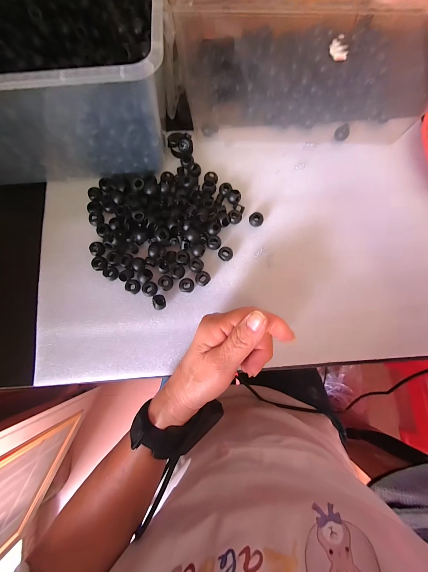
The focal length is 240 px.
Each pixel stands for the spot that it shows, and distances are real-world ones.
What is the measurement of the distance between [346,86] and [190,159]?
0.811 ft

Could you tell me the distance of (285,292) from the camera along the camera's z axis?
288 millimetres

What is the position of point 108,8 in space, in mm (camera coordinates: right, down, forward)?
(-119, -315, 277)

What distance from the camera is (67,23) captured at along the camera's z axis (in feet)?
0.970

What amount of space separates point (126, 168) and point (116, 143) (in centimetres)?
4.8

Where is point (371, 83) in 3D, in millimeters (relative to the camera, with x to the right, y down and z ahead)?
(222, -286, 344)

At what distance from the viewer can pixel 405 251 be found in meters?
0.297

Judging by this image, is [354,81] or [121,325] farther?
[354,81]

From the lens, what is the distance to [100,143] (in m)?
0.256

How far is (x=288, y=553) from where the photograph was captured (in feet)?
0.644

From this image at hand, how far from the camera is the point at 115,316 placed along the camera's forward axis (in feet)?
0.945

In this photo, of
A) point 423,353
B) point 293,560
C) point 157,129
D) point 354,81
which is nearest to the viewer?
point 293,560

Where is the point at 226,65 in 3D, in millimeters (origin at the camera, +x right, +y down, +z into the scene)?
(18, -315, 349)

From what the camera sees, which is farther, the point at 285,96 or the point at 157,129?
the point at 285,96

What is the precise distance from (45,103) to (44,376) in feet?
0.885

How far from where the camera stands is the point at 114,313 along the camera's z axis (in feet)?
0.946

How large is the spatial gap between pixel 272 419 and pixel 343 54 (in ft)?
1.438

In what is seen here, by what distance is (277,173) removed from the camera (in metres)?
0.325

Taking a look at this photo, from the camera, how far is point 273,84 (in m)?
0.339

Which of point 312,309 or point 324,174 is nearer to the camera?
point 312,309

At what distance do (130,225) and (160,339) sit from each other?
5.54 inches

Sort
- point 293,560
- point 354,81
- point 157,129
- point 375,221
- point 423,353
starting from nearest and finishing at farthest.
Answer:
point 293,560 → point 157,129 → point 423,353 → point 375,221 → point 354,81

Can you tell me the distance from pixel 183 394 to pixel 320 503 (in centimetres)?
15.8
